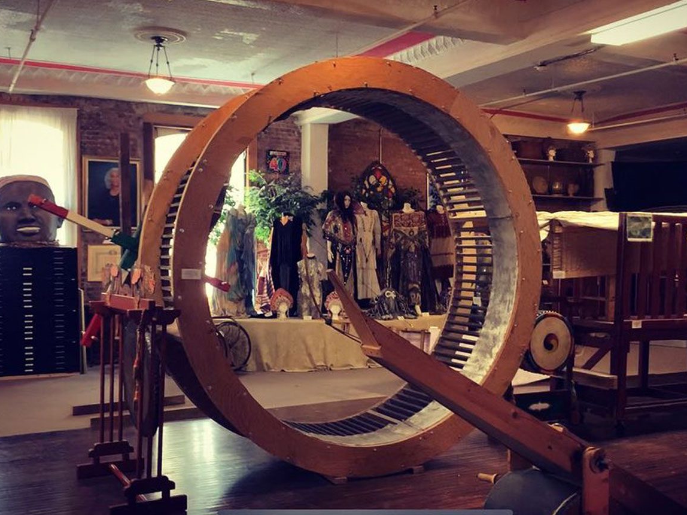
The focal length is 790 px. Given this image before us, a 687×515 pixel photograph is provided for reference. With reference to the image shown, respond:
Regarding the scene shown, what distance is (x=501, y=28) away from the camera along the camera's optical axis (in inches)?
278

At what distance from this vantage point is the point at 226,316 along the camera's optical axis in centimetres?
904

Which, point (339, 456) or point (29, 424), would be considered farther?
point (29, 424)

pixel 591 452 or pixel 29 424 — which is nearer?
pixel 591 452

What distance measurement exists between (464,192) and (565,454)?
2.59 m

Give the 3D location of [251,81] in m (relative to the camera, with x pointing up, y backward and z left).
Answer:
(2.22, -9.93, 1.16)

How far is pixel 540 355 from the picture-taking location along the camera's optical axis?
18.4 feet

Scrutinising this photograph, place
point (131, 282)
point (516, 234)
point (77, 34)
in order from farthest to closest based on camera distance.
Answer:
point (77, 34) > point (516, 234) > point (131, 282)

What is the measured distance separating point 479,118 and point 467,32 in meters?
2.57

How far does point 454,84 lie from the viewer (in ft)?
28.4

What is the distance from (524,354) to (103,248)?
20.4 feet

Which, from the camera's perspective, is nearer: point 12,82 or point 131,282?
point 131,282

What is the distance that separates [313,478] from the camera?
4.50 m

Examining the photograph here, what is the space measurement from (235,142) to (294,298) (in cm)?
586

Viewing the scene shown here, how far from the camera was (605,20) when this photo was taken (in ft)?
20.8

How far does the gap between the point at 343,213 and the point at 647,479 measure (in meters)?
6.23

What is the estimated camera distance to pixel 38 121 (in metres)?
9.49

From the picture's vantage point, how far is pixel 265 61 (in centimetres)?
900

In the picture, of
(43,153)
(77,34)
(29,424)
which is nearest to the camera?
(29,424)

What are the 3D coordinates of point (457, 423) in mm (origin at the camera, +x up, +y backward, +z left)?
(-988, -4666, -677)

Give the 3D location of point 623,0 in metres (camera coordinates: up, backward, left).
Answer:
(2.04, -6.21, -2.22)

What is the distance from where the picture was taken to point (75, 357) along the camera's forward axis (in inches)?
336

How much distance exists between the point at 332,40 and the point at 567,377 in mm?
4152
